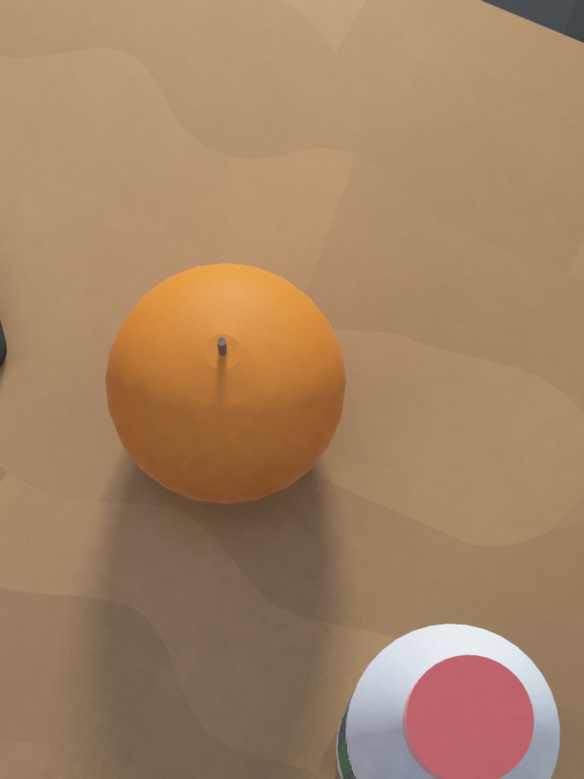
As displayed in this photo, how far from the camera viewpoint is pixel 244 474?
48.3cm

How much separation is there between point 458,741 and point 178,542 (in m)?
0.160

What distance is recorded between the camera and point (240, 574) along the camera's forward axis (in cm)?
52.5

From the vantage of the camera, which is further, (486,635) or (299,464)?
(299,464)

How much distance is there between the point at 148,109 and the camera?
0.568 m

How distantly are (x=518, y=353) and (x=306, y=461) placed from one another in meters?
0.093

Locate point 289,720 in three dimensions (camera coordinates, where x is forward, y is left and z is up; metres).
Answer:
(0.514, 0.001, -0.101)

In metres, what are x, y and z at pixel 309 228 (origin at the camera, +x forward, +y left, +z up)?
(0.557, -0.006, 0.053)

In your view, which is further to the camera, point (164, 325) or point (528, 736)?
point (164, 325)

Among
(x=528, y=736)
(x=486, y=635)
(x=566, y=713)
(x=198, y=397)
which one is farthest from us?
(x=566, y=713)

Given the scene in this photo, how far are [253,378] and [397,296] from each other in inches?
3.65

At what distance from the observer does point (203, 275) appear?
1.614ft

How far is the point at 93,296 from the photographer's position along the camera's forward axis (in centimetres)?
55.0

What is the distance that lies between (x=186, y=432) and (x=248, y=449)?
0.018m

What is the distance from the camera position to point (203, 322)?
1.570 feet

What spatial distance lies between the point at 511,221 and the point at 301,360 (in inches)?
4.52

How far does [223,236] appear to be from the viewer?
0.555 meters

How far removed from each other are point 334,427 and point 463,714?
0.418ft

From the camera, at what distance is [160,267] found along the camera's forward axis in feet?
1.812

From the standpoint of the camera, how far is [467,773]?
0.389 metres

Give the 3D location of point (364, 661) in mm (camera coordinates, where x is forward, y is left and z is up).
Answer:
(518, -23, -84)

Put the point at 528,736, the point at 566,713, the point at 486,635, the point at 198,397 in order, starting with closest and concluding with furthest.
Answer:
1. the point at 528,736
2. the point at 486,635
3. the point at 198,397
4. the point at 566,713

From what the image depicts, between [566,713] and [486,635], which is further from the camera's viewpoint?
[566,713]
